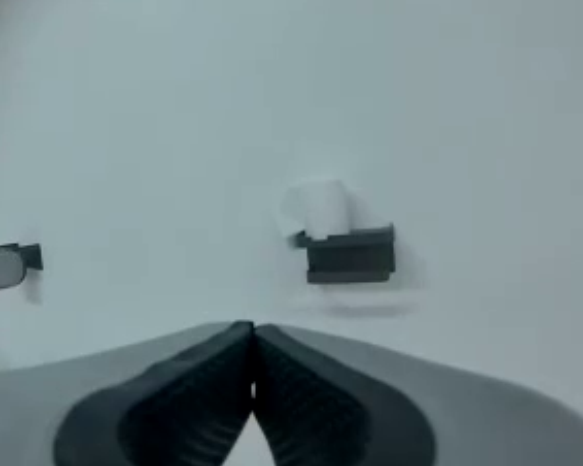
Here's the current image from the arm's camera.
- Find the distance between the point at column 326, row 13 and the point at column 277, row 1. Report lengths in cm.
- 12.4 centimetres
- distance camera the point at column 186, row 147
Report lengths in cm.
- 68.8 centimetres
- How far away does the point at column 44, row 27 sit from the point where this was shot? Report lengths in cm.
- 80.5 centimetres
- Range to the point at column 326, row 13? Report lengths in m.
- 0.556 metres
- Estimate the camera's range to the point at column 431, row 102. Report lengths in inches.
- 21.1 inches
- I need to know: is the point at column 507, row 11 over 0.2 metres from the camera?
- yes
